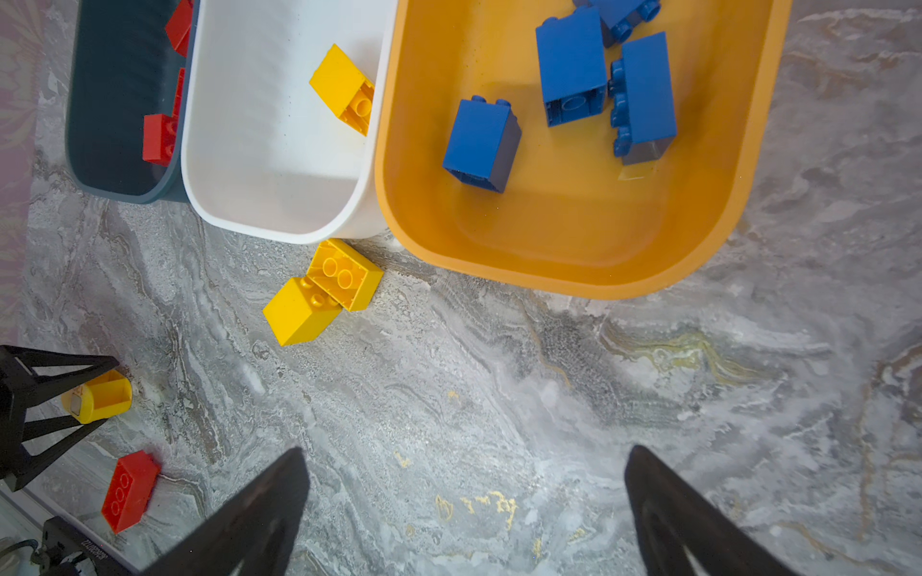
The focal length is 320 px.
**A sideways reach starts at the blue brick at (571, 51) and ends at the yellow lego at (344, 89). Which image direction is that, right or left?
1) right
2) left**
2) left

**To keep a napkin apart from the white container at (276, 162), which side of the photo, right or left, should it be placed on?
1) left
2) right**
2) right

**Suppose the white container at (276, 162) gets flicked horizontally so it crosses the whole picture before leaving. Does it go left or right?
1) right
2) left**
1) right

